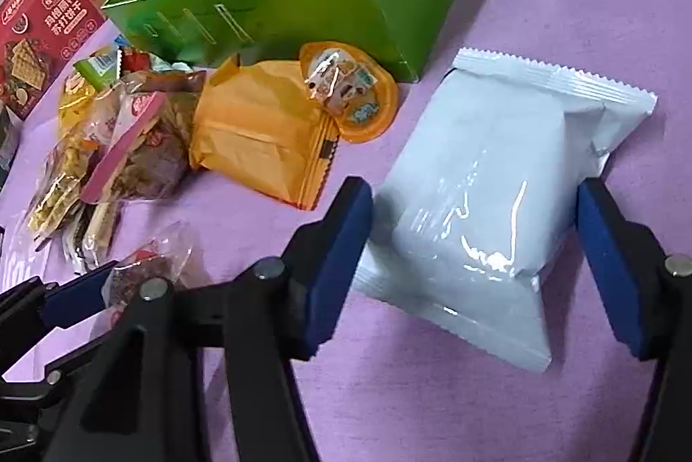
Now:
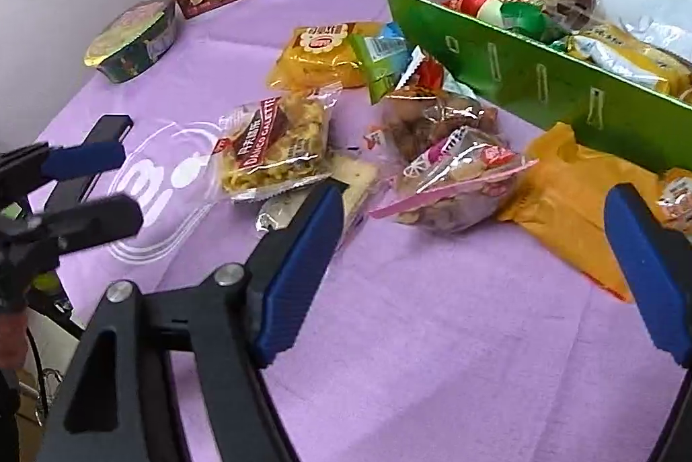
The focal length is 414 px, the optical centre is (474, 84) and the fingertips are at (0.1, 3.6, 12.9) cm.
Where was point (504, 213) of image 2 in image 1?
[190, 161]
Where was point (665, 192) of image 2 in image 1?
[310, 74]
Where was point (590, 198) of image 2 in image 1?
[240, 111]
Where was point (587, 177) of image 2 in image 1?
[233, 92]
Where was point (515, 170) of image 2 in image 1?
[162, 111]
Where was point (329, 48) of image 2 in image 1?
[82, 84]
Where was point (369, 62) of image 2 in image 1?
[98, 79]
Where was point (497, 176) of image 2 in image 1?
[150, 124]
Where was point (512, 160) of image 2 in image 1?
[155, 103]
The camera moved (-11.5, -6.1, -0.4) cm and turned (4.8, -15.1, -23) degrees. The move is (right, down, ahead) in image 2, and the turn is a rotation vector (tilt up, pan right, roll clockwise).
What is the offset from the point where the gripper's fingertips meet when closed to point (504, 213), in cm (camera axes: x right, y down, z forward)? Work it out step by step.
Same point in image 1: (190, 161)
Lens distortion: too large to triangulate
Depth by eye: about 20.2 cm
Right of the camera: about 1.5 cm
Down from the camera: about 6.6 cm
Offset = (right, down, depth) - fingertips = (1.5, 6.6, 20.2) - (0.1, 3.6, 12.9) = (1.4, 3.0, 7.3) cm
Is that point where the fingertips would close? no
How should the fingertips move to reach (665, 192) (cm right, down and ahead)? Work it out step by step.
Same point in image 1: (310, 74)
Lens distortion: too large to triangulate
Depth by eye: about 18.3 cm
Right of the camera: about 9.4 cm
Down from the camera: about 5.3 cm
Offset = (right, down, depth) - fingertips = (9.4, 5.3, 18.3) - (0.1, 3.6, 12.9) = (9.3, 1.7, 5.4) cm
Is that point where the fingertips would close? no
